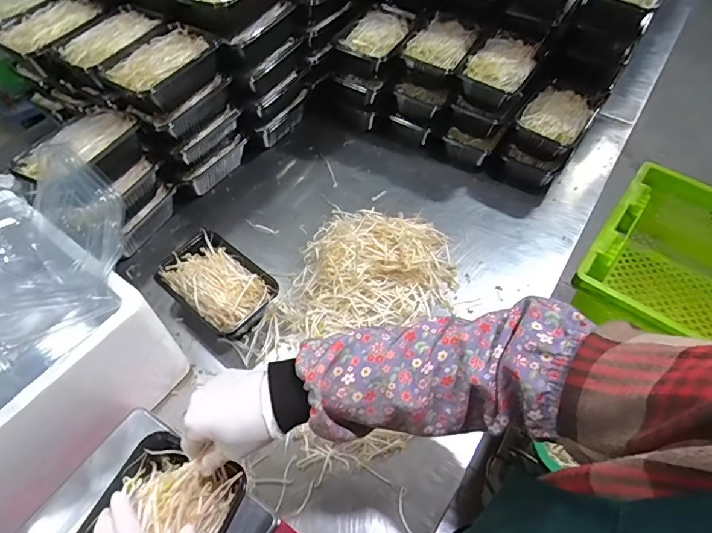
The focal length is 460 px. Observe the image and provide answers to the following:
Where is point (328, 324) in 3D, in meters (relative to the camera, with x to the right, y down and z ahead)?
(-0.044, 0.093, 0.734)

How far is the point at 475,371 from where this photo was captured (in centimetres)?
36.7

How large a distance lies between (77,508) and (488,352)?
46.8 cm

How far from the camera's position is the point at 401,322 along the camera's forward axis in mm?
746

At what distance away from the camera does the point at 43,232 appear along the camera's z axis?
584mm

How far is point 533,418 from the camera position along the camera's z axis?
35.0 cm

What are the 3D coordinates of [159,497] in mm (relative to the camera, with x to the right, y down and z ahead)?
(-183, 215, 428)

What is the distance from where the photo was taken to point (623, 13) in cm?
77.6

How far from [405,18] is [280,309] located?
646 millimetres

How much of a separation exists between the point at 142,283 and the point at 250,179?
299 mm

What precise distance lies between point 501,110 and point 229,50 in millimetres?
498

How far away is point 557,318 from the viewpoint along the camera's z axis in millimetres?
361

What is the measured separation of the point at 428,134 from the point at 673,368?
759 millimetres

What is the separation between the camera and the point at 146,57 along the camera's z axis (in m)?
0.731

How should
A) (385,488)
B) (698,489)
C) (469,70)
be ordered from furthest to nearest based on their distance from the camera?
(469,70) > (385,488) > (698,489)

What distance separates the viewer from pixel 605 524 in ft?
0.856

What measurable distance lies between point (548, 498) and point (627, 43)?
35.35 inches

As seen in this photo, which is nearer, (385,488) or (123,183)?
(385,488)

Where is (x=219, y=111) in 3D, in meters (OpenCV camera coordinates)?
(-0.251, -0.287, 0.850)

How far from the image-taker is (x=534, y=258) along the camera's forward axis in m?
0.824

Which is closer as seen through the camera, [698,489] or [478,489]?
[698,489]

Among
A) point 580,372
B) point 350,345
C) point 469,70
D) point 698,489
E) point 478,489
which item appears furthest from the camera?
point 478,489
